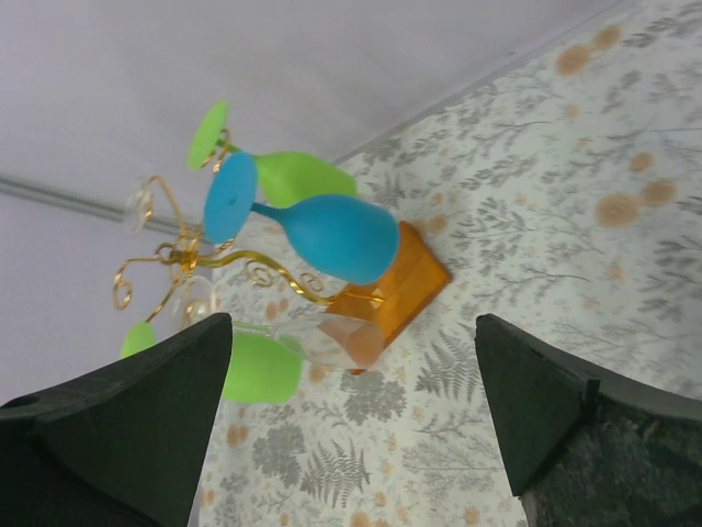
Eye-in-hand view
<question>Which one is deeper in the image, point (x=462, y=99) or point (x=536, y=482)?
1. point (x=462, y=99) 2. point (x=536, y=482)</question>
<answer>1. point (x=462, y=99)</answer>
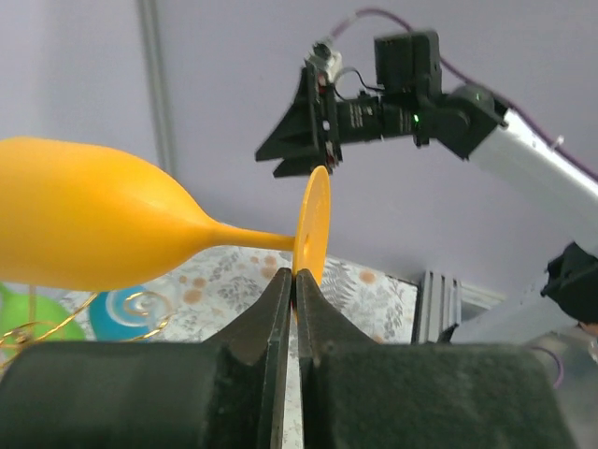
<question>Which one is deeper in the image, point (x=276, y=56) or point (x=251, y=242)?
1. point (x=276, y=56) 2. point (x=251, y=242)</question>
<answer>1. point (x=276, y=56)</answer>
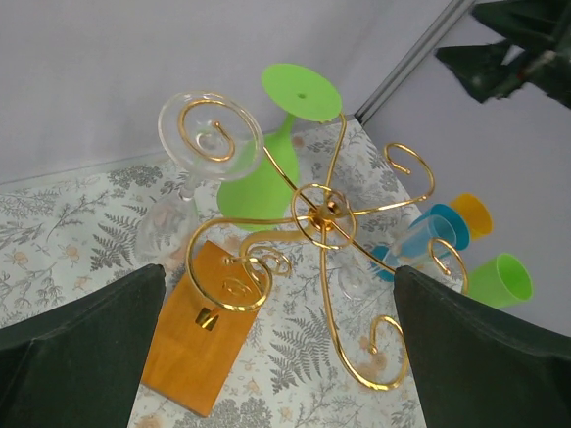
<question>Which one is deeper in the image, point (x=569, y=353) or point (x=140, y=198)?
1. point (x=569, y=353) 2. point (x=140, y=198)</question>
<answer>2. point (x=140, y=198)</answer>
